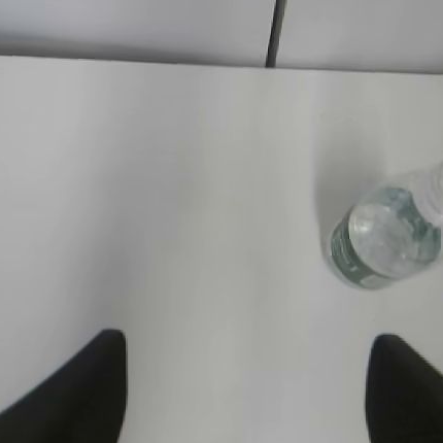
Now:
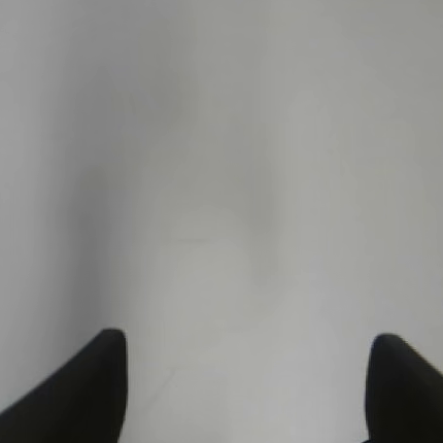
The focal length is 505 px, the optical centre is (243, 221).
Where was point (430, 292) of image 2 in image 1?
out of view
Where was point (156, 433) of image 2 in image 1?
out of view
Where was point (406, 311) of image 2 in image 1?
out of view
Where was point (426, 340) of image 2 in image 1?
out of view
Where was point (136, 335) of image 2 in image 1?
out of view
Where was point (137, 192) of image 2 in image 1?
out of view
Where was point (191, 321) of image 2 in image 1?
out of view
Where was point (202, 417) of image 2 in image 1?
out of view
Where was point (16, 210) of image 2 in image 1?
out of view
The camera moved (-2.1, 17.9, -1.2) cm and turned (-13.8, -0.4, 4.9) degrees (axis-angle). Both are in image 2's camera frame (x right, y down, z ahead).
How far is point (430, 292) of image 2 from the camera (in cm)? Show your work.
Same point in image 1: out of view, so can't triangulate
Estimated depth ≈ 37.6 cm
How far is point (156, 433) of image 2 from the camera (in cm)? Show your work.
Same point in image 1: out of view, so can't triangulate
Estimated depth ≈ 36.4 cm
